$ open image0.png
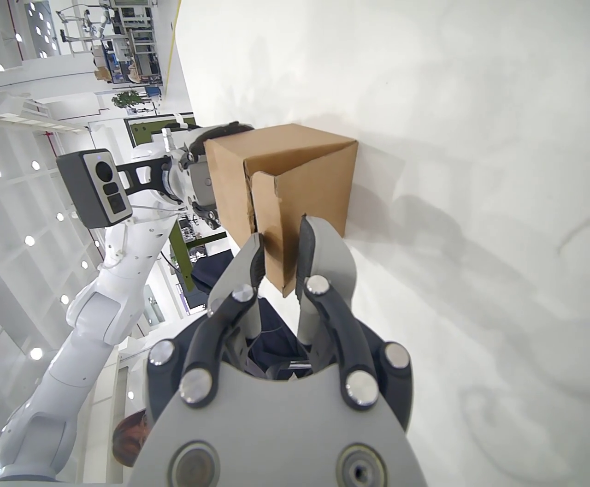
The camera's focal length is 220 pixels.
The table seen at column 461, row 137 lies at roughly 8.8 centimeters from the camera.
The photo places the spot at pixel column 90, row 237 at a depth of 560.0 centimeters.
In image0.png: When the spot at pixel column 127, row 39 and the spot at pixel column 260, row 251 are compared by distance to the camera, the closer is the spot at pixel column 260, row 251.
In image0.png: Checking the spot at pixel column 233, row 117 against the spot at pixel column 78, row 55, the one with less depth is the spot at pixel column 233, row 117.
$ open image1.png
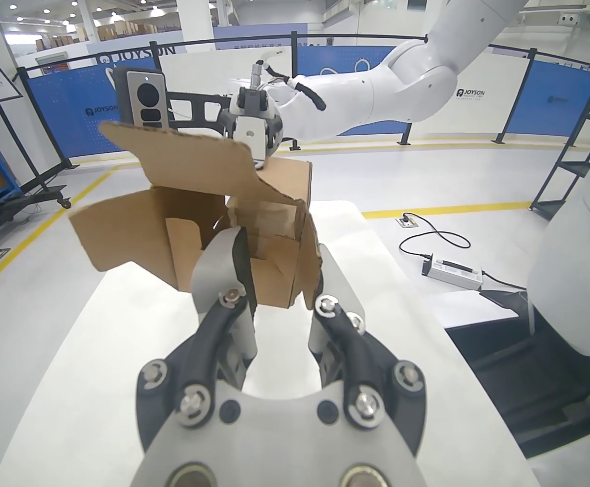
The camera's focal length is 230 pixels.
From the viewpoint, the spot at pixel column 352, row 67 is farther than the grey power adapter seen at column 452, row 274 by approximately 136.0 centimeters.
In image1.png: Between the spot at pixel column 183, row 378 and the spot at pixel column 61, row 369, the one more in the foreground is the spot at pixel column 183, row 378.
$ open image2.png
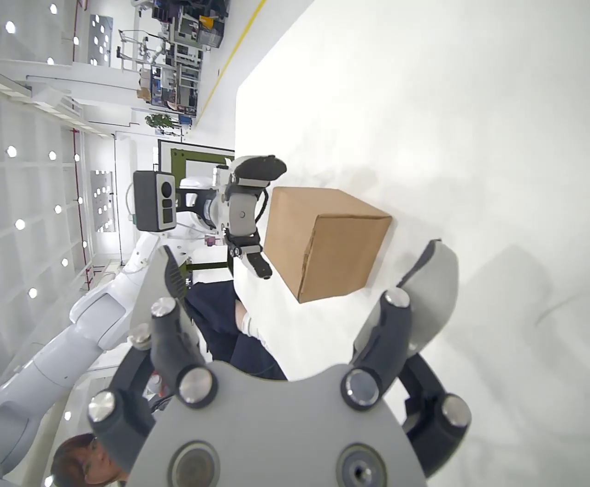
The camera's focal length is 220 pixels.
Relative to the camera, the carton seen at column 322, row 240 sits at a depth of 17.3 centimeters.
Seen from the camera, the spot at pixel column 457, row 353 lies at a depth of 14.4 centimeters.
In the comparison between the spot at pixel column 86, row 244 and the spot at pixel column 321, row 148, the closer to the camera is the spot at pixel column 321, row 148.
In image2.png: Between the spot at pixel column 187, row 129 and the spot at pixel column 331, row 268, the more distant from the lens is the spot at pixel column 187, row 129.
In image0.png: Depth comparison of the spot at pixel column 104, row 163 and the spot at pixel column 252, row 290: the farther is the spot at pixel column 104, row 163.
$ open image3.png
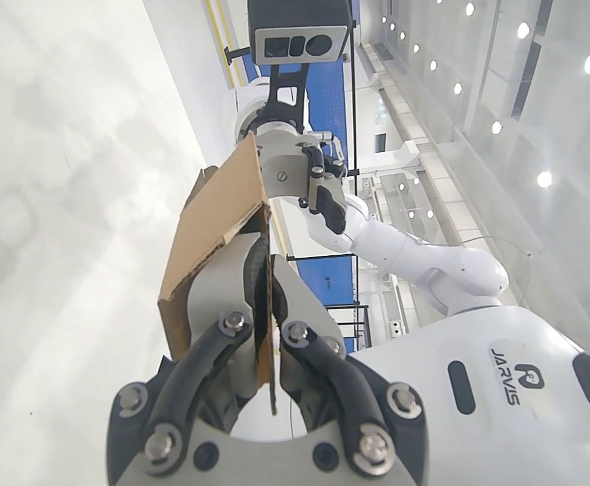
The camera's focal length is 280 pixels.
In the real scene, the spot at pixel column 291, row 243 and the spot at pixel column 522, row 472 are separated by 420.2 centimeters, point to point.
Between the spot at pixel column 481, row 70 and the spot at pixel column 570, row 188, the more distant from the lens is the spot at pixel column 481, row 70.
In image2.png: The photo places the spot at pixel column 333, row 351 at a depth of 27.5 centimeters.
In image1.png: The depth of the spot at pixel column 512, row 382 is 54.1 centimeters.
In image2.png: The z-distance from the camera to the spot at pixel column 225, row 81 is 291.5 centimeters.
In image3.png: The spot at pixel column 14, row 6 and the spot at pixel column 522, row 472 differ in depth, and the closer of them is the spot at pixel column 14, row 6.
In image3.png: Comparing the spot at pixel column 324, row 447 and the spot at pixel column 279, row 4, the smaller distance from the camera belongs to the spot at pixel column 324, row 447.
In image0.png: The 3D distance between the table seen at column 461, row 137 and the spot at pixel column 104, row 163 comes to 27.6 centimeters.
